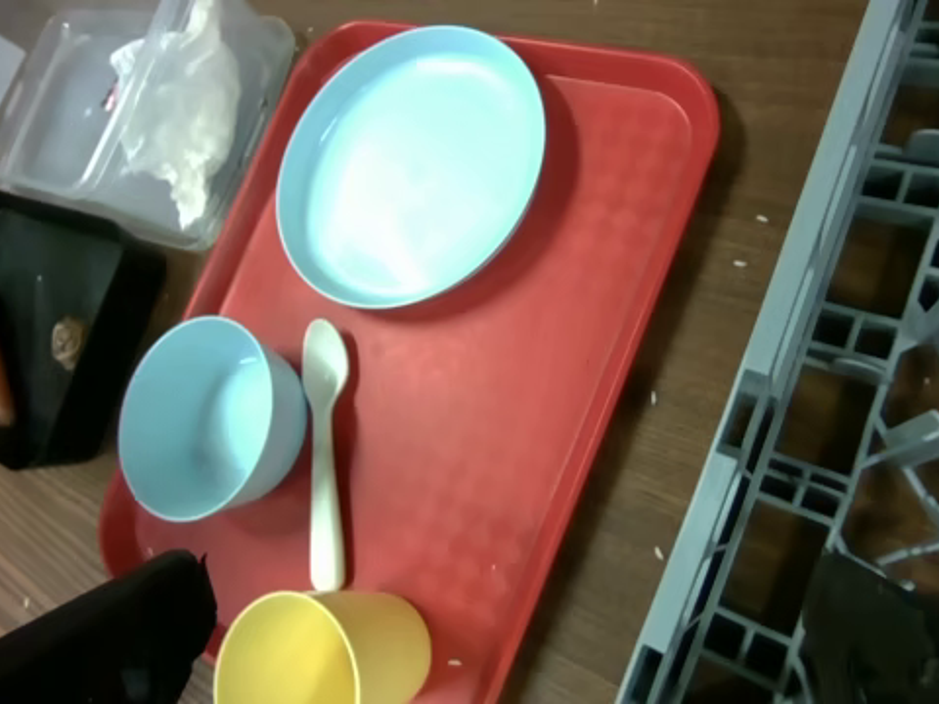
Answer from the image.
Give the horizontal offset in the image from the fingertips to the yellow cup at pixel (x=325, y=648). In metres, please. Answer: left 0.091 m
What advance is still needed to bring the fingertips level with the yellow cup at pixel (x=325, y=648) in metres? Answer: 0.154 m
